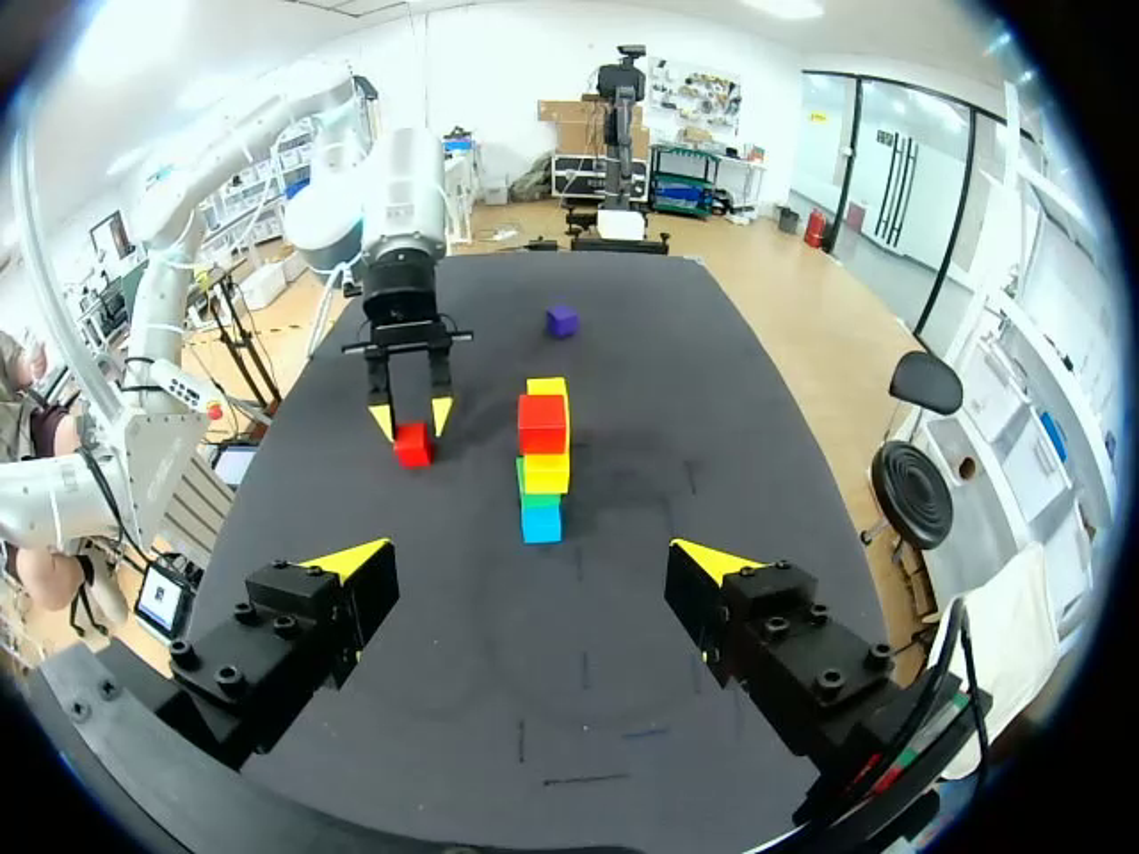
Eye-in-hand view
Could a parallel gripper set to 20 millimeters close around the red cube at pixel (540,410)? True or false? false
